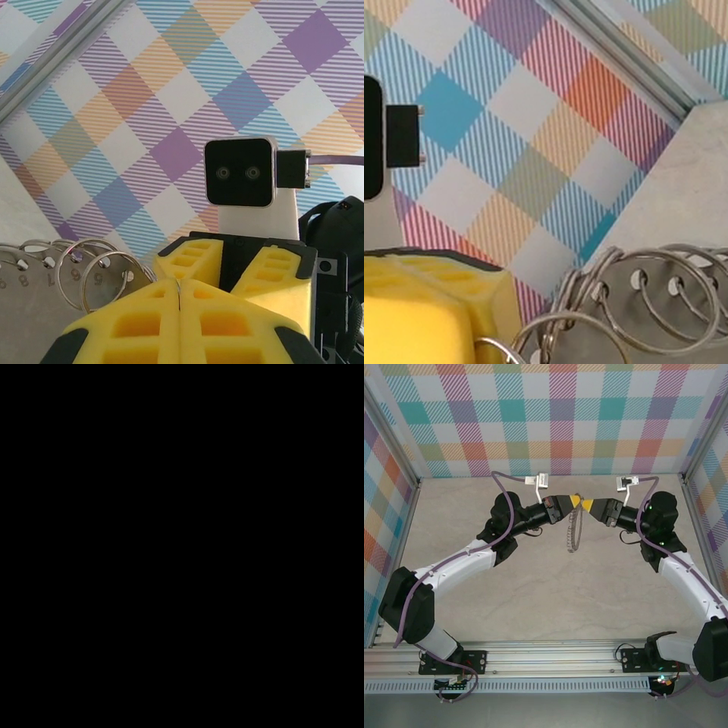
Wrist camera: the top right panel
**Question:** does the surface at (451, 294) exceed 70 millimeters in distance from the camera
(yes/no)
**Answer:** yes

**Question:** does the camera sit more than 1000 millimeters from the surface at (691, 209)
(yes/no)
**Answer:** no

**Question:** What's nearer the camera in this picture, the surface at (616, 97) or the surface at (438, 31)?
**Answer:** the surface at (438, 31)

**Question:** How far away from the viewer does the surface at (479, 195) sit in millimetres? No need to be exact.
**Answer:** 814 millimeters

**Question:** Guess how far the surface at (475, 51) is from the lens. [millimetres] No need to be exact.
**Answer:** 809 millimeters

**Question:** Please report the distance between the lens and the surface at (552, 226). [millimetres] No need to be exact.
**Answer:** 866 millimeters

